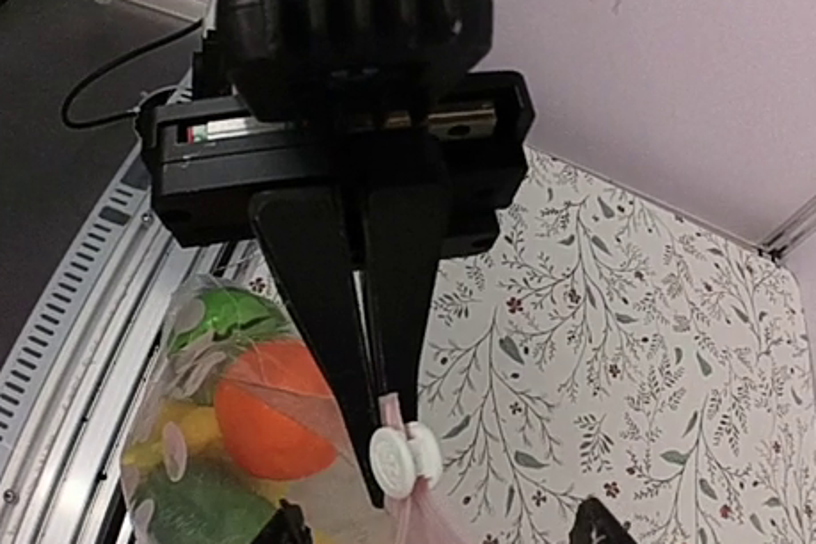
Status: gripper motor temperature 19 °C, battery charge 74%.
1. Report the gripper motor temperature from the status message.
19 °C
2. Estimate how much forward motion is left before the fingertips come level with the white slider at (408,459).
27 millimeters
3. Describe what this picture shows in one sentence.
A black robot gripper holds a pinkish strip with a white round fastener on it, next to a see-through bag of colourful items on a surface with a leafy floral pattern.
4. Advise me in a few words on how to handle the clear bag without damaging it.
Grip gently and avoid tearing it.
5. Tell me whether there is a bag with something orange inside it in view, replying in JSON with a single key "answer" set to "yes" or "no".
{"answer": "yes"}
